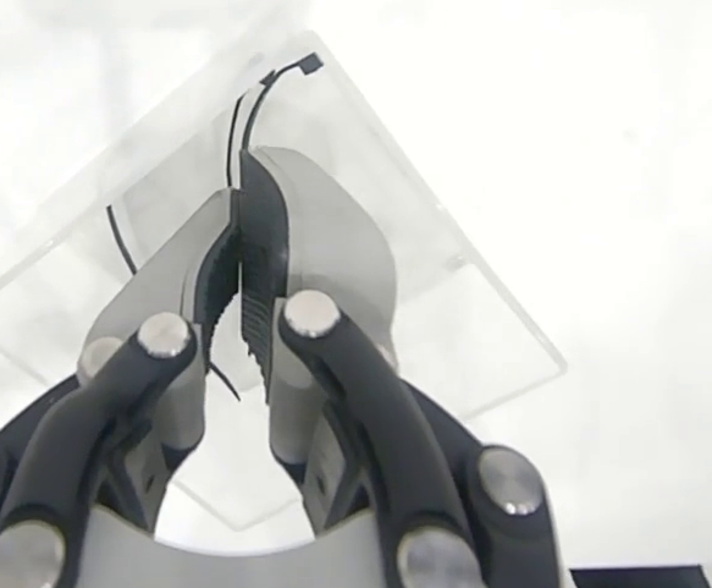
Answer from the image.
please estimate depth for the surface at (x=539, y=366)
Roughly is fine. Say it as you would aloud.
Twenty centimetres
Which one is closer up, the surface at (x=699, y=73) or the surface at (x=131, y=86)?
The surface at (x=131, y=86)
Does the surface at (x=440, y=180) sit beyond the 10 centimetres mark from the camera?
Yes
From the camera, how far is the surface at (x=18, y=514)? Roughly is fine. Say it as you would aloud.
Six centimetres
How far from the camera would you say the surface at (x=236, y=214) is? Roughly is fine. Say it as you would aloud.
Eleven centimetres
